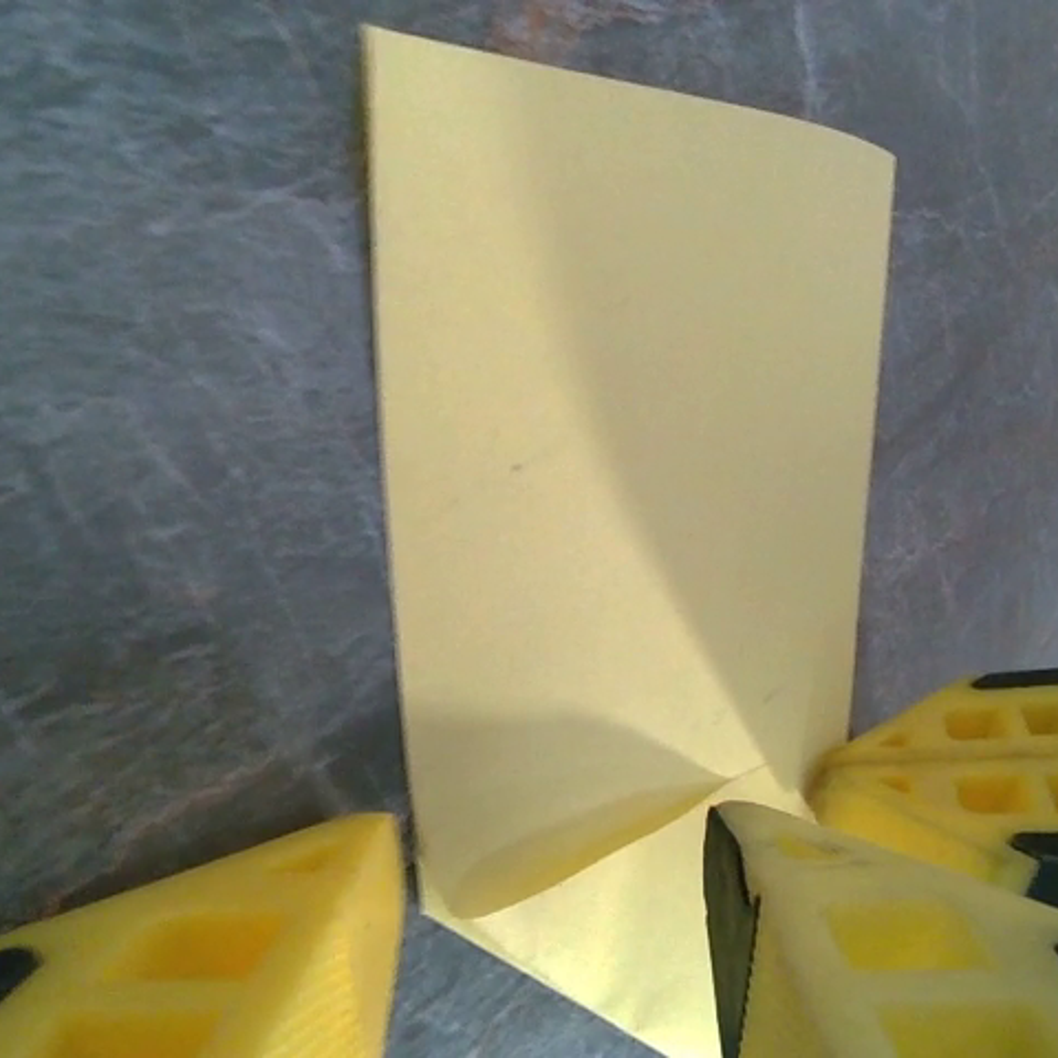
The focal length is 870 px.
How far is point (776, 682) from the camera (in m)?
0.150
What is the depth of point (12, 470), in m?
0.069
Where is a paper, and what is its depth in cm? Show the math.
Pixel: (633, 276)
Edge pixels: (562, 993), (630, 88)
Size in pixels = √((630 - 562)² + (993 - 88)²) = 908 px
Real size ≈ 12.3 cm
Distance = focal length × real size / size in pixels = 870 × 12.3 / 908 = 11.8 cm
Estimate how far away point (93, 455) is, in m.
0.073
